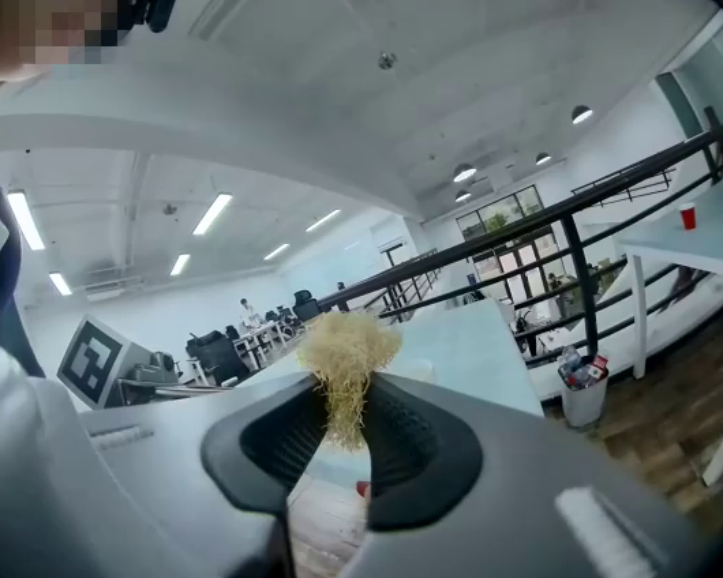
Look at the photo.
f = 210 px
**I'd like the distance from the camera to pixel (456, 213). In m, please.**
5.79

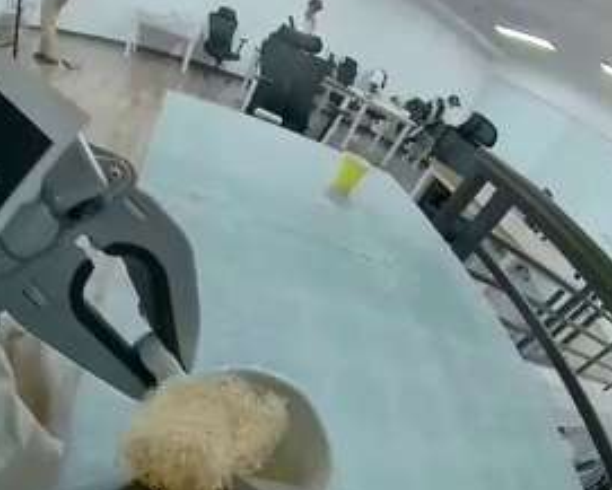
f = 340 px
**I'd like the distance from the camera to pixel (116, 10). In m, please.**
4.89

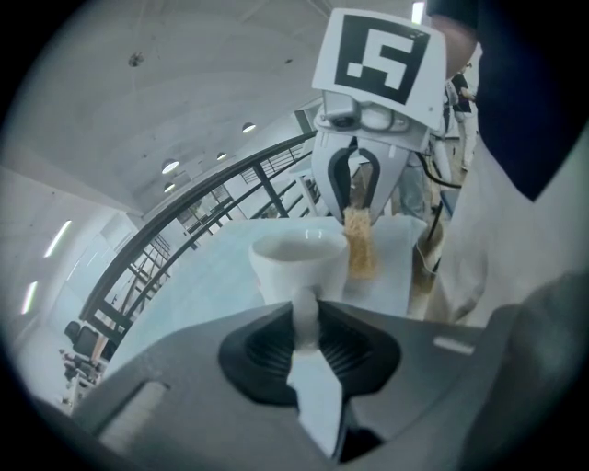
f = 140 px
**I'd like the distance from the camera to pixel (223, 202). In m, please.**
5.88

